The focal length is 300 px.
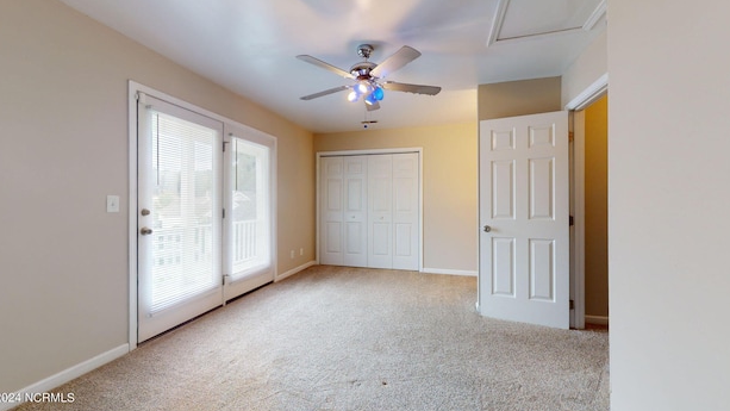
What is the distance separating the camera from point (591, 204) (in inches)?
113

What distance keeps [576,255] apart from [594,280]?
0.36 meters

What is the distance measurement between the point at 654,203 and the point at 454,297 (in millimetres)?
3207

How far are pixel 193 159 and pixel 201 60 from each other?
2.99 ft

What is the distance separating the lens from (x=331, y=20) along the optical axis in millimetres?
2033

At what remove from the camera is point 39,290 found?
1782 millimetres

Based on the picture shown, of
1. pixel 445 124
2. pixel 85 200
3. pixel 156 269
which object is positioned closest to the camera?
pixel 85 200

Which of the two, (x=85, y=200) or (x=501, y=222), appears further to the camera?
(x=501, y=222)

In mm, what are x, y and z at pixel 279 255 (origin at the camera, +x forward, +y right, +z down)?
(4341, -1256, 729)

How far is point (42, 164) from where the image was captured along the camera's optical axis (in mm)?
1790

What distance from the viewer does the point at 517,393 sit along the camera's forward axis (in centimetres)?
181

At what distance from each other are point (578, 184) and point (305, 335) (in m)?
2.84

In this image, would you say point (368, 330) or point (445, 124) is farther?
point (445, 124)

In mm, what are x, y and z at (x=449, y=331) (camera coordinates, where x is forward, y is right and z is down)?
(2674, 759, 1131)

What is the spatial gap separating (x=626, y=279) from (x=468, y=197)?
159 inches

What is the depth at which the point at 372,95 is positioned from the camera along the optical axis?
2.51 meters

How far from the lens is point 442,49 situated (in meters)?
2.42

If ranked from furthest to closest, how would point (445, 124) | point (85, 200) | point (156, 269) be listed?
point (445, 124), point (156, 269), point (85, 200)

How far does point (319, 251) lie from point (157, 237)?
311cm

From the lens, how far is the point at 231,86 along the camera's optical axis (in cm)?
322

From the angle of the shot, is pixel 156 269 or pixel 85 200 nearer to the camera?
pixel 85 200

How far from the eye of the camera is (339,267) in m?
5.22

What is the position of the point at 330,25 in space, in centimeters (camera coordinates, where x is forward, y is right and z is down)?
(209, -25, -128)
